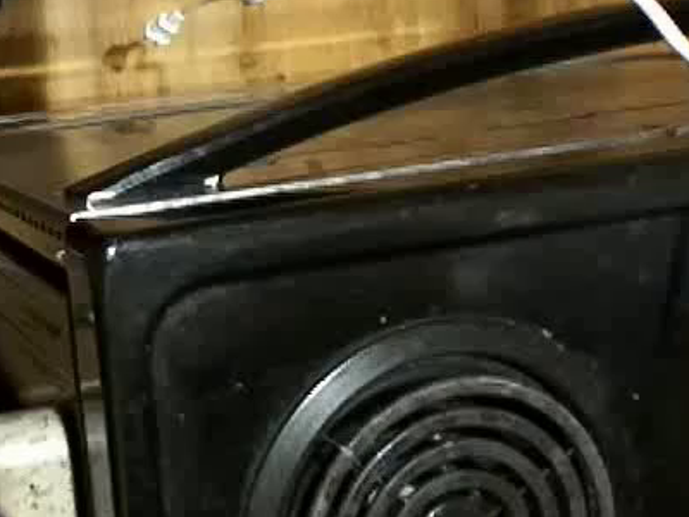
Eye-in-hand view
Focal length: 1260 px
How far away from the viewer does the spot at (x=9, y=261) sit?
598 millimeters
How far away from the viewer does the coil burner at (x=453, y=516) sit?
558 millimeters
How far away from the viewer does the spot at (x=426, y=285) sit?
539 millimeters
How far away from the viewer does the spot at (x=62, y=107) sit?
1347 millimeters
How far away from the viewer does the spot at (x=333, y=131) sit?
622 millimeters
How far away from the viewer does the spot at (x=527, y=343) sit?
566 millimeters
